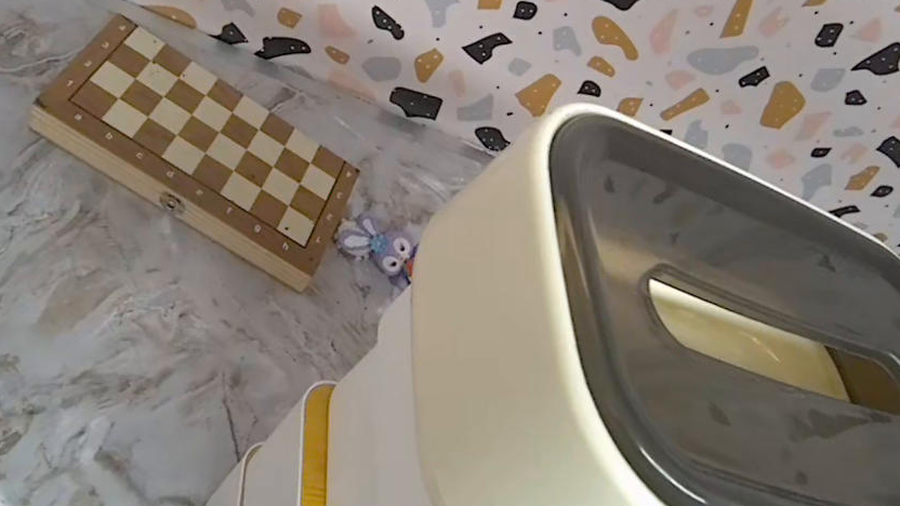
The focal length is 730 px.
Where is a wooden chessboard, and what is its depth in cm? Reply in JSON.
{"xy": [195, 147], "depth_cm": 57.3}
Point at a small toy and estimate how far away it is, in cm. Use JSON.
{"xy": [379, 250], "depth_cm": 62.1}
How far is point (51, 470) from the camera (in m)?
0.443
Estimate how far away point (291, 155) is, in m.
0.616
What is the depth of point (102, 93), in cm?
55.9
